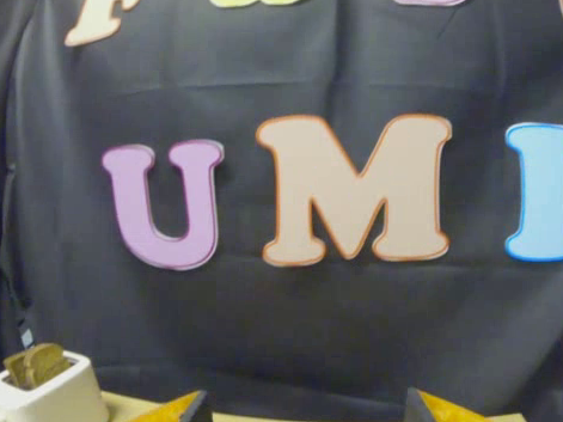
**Give me the range from the camera to the point at [166, 324]. I need it in inches. Format: JSON**
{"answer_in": 34.3}

**distance from camera to the point at [226, 96], in inches? Format: JSON**
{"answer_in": 30.1}

**Depth of the point at [167, 377] from the viewer, in inches? Format: JSON**
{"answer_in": 34.6}

**Along the viewing direction, how far away is the point at [545, 184], in inches? Format: JSON**
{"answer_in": 24.0}

**How do the point at [270, 387] and the point at [2, 286] compare, which is closer to the camera? Format: JSON**
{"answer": "point at [270, 387]"}

**If I'm looking through this camera, how far away is the point at [200, 98], in inches? Format: JSON**
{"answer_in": 30.7}

**Between the point at [545, 184] and the point at [167, 377], how far is it, in inches? Format: JSON**
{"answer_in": 38.9}

**What's the length of the vector from the point at [2, 286] to the point at [226, 96], in inches? Format: JSON**
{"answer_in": 36.8}

